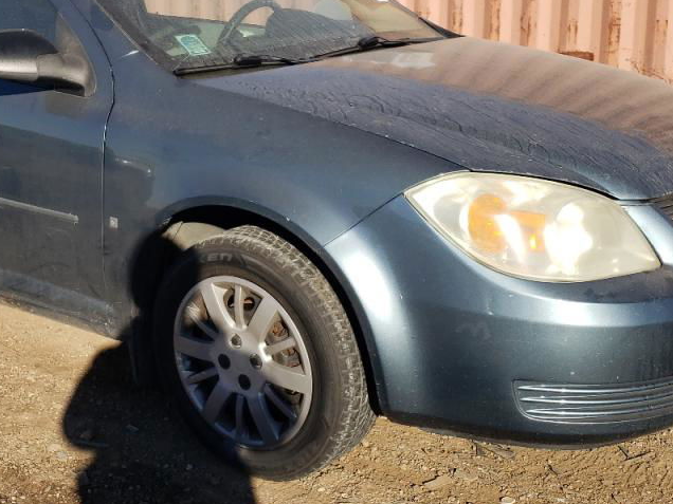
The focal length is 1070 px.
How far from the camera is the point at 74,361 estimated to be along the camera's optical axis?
3.82 meters

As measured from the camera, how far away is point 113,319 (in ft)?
10.7

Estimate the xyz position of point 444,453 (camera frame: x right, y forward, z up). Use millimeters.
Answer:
(318, 3272, -599)

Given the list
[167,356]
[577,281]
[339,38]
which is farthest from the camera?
[339,38]

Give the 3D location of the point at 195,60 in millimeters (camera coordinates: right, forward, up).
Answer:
(-430, 3224, 583)

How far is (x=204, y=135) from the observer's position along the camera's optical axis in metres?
2.97

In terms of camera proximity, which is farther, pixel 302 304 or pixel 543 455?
pixel 543 455

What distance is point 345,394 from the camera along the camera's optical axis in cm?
278

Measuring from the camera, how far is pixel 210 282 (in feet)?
9.75

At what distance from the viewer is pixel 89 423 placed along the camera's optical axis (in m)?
3.38

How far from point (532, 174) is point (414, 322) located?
1.53 feet

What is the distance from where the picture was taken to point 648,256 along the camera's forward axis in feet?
8.78

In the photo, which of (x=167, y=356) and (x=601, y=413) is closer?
(x=601, y=413)

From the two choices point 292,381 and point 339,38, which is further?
point 339,38

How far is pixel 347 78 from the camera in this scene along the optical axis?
3205 mm

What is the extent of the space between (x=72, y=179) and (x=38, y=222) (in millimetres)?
220

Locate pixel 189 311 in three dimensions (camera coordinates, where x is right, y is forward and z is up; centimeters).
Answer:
(-42, 306, -17)

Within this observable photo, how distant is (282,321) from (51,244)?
879mm

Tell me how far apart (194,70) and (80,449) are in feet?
3.91

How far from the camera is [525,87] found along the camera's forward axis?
3250 millimetres

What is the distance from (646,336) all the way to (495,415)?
15.8 inches

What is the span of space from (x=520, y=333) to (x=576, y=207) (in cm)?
35

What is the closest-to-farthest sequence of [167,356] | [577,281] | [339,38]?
[577,281]
[167,356]
[339,38]
